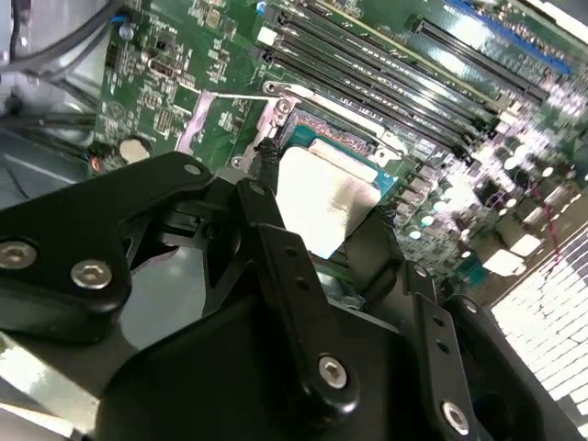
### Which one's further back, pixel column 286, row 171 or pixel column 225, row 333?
pixel column 286, row 171

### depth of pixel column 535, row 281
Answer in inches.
9.6 inches

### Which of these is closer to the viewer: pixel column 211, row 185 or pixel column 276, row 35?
pixel column 211, row 185

